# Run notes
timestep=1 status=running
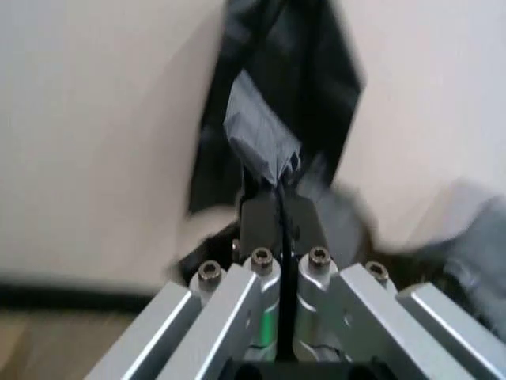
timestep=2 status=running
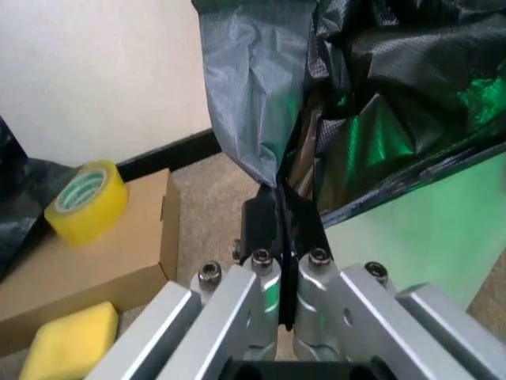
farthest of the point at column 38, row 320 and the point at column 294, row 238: The point at column 38, row 320
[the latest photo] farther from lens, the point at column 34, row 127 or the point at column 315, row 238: The point at column 34, row 127
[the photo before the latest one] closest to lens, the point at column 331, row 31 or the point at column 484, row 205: The point at column 331, row 31
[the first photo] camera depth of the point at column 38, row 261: 41.7 centimetres
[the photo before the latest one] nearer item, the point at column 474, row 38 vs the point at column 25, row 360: The point at column 25, row 360
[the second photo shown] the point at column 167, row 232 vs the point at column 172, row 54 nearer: The point at column 167, row 232
